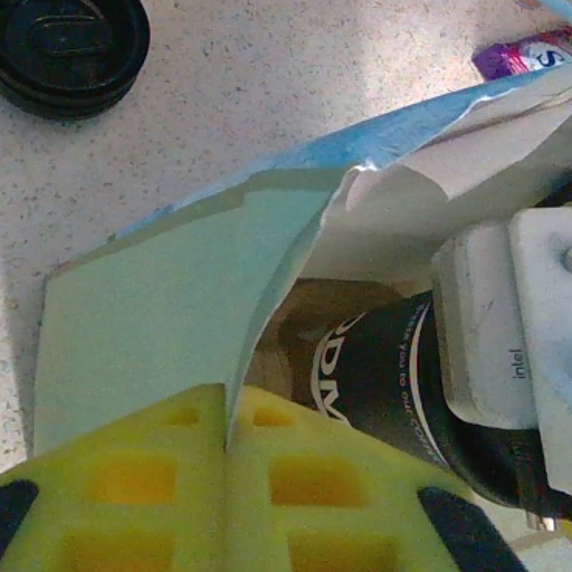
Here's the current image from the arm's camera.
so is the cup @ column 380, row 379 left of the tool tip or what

No

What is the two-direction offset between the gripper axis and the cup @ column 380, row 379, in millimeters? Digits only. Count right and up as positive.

(60, -95)

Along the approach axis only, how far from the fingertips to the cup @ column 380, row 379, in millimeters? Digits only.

109

